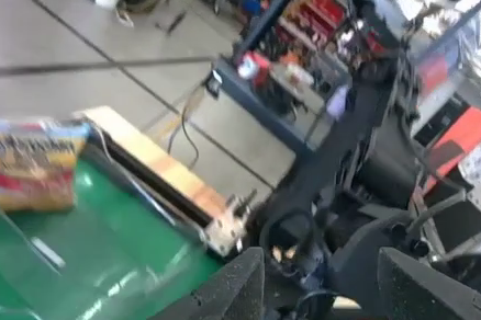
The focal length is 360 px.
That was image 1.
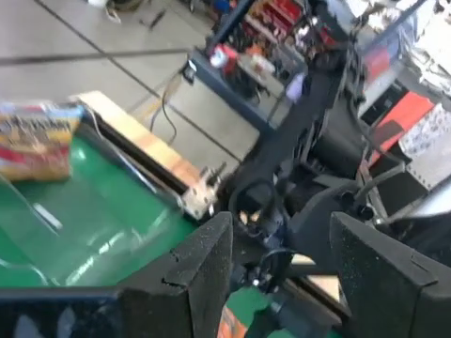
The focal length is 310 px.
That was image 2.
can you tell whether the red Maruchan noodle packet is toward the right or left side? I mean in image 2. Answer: left
